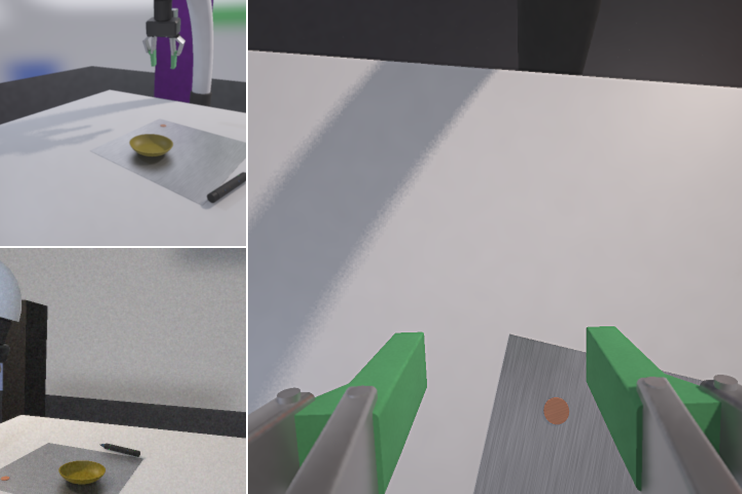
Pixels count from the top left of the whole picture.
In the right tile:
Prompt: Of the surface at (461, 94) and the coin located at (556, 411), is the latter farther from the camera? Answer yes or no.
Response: no

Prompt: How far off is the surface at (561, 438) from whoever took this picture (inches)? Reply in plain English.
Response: The surface at (561, 438) sits 11.3 inches from the camera.

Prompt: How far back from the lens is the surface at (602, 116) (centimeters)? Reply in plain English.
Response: Relative to the camera, the surface at (602, 116) sits at a depth of 32.3 centimeters.

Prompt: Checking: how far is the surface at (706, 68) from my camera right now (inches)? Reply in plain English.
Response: From where the picture was taken, the surface at (706, 68) is about 41.6 inches away.

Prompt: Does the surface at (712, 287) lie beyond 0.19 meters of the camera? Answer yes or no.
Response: yes

